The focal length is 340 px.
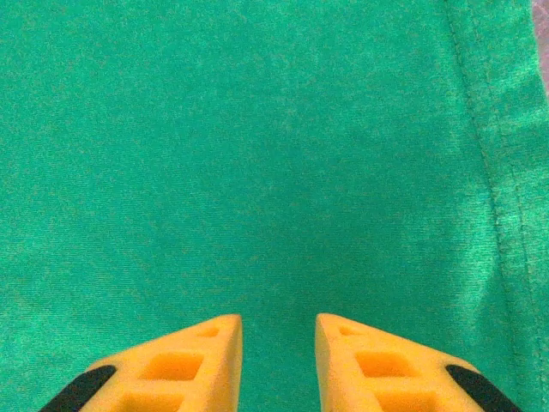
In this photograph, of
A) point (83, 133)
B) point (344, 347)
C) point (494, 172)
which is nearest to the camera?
point (344, 347)

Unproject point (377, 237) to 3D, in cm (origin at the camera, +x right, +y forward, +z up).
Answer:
(3.2, 10.7, -1.1)

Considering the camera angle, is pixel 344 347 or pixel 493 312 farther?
pixel 493 312

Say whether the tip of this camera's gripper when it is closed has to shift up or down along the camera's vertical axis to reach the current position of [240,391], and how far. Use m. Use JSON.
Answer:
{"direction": "down", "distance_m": 0.032}

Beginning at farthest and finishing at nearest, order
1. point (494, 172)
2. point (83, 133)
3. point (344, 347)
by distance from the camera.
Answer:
point (83, 133) > point (494, 172) > point (344, 347)

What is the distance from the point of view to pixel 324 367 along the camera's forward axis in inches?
3.12

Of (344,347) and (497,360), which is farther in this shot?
(497,360)

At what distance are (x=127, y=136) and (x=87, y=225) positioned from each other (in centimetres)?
3.8

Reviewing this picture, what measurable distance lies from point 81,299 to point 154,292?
33 mm

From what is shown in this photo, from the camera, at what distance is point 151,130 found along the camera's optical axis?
0.12 m

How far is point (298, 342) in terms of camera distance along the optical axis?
0.11 meters

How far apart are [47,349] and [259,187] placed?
111 millimetres

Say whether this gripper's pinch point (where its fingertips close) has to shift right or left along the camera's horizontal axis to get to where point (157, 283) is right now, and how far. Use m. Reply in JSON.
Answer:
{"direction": "left", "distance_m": 0.045}

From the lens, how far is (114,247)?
0.13 metres

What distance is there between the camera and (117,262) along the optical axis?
0.13 metres

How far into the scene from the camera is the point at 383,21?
103 mm

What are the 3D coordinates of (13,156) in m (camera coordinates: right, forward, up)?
(-0.107, 0.134, 0.019)

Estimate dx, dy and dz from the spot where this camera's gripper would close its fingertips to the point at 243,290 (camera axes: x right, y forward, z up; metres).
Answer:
(-0.013, 0.023, 0.005)

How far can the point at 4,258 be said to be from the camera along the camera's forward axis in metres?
0.14

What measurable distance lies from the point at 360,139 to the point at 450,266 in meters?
0.05

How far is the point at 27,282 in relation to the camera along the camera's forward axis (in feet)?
0.45

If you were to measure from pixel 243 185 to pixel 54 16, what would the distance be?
9.9 centimetres

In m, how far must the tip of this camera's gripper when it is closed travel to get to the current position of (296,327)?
0.02

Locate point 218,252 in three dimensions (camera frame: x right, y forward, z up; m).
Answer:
(-0.021, 0.118, -0.017)

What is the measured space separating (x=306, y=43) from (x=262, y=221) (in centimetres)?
6.0

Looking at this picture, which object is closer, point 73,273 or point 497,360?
point 497,360

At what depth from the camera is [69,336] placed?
0.435 ft
